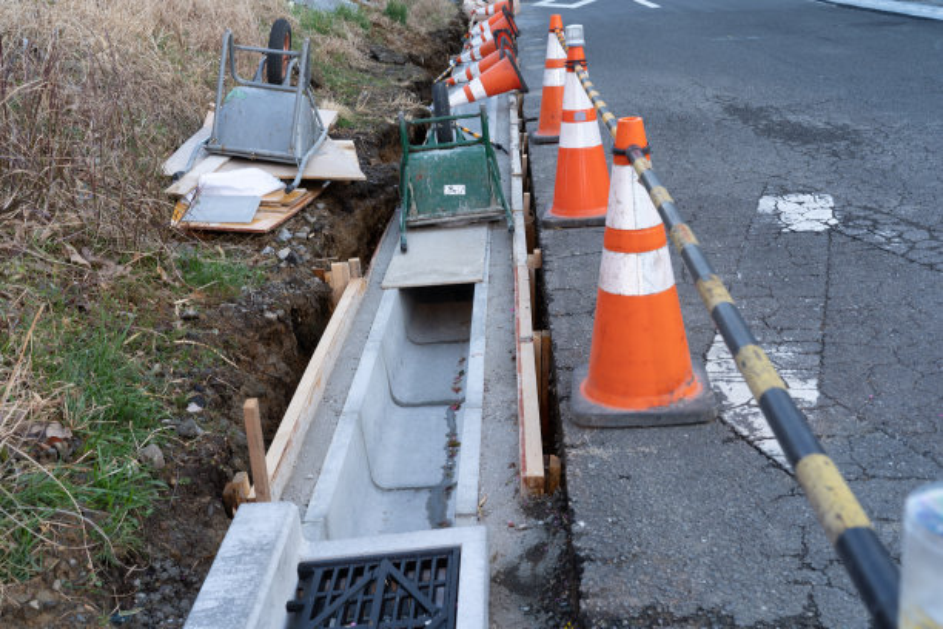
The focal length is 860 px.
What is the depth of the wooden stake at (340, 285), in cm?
607.0
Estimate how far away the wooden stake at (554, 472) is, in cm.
348.4
